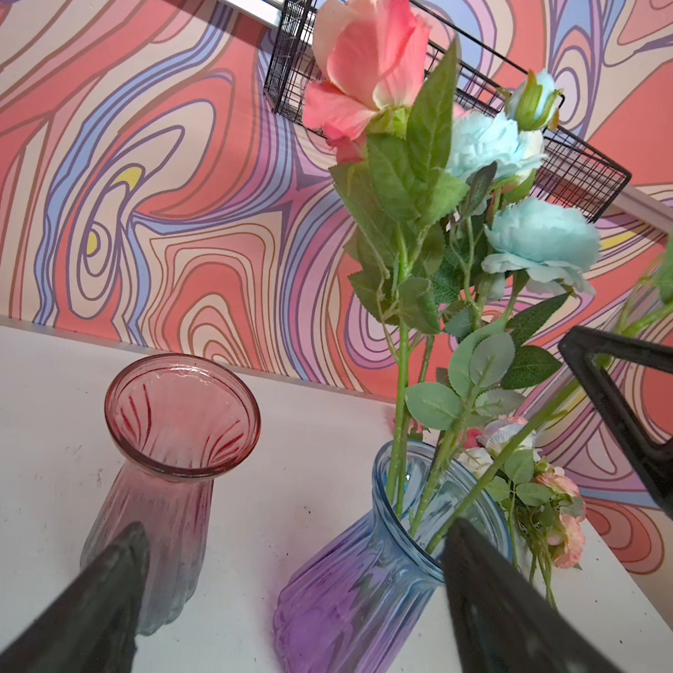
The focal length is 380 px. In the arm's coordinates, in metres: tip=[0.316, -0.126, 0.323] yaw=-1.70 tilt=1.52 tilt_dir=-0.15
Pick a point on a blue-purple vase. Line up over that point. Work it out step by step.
Blue-purple vase: pixel (363, 581)
Where the gripper would land: below the image
Error right in the image ≈ 0.126 m
Error up in the image ≈ 0.097 m
Image right, in the arm's axes = (cos(yaw), sin(yaw)) = (cos(-1.70), sin(-1.70)) = (-0.129, -0.992)
Image up, in the arm's axes = (-sin(yaw), cos(yaw)) = (0.992, -0.129)
Move = error right · image right + error up · image up = 0.126 · (-0.129, -0.992) + 0.097 · (0.992, -0.129) = (0.080, -0.138) m
Target = tip + move = (0.316, -0.126) + (0.080, -0.138) = (0.396, -0.264) m
Length of the move = √(0.080² + (-0.138)²) = 0.160 m
Lined up before moving (within 0.02 m)? 0.160 ≥ 0.02, so no
